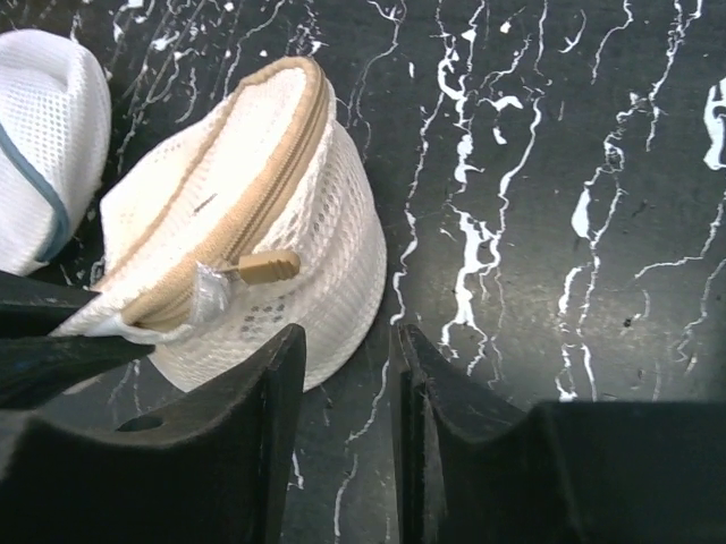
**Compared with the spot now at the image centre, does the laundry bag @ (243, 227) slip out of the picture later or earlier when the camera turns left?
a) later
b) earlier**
a

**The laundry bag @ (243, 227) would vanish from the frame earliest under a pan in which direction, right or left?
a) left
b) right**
b

